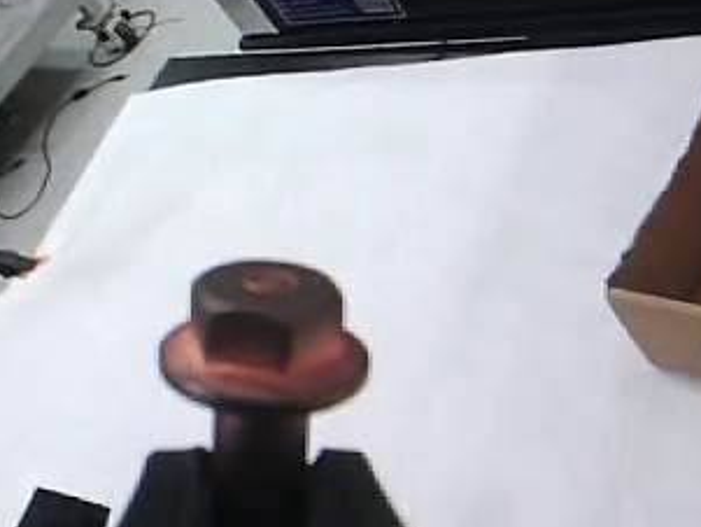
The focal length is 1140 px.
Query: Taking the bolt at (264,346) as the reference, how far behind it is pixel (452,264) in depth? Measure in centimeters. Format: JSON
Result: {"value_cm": 47.1}
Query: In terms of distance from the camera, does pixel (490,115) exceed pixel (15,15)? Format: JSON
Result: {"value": false}
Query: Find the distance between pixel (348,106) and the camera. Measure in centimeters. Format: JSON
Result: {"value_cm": 70.2}
